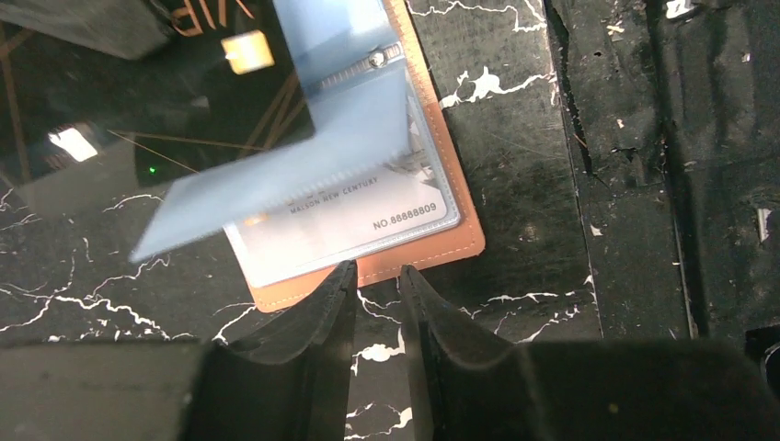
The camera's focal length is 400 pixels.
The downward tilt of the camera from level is 72°.
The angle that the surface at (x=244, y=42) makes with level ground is 30°.
